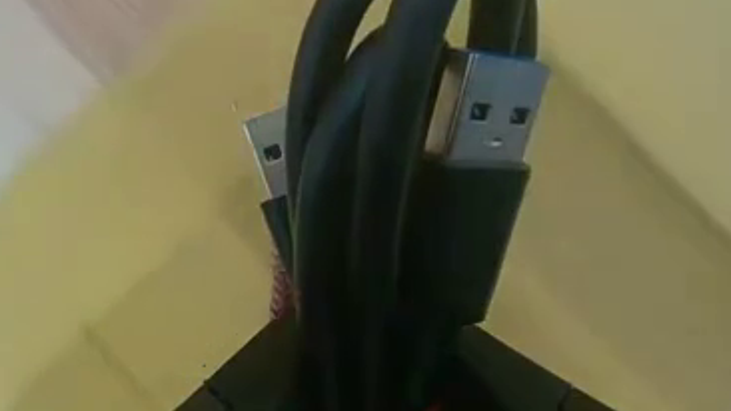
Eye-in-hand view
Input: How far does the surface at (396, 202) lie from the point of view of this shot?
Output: Somewhere near 7.5 centimetres.
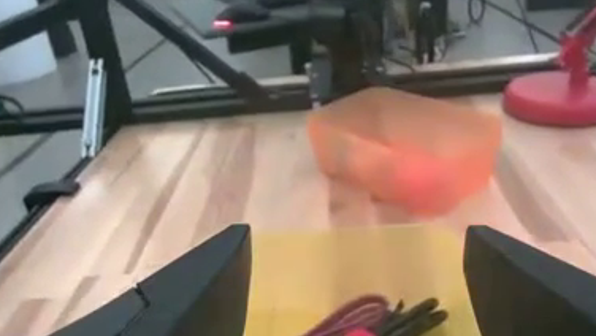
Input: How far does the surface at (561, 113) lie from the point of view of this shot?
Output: Somewhere near 62.8 centimetres.
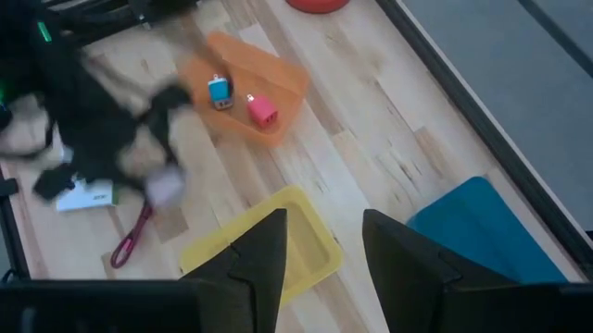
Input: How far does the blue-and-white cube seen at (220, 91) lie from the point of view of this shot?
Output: Somewhere near 49.1 centimetres.
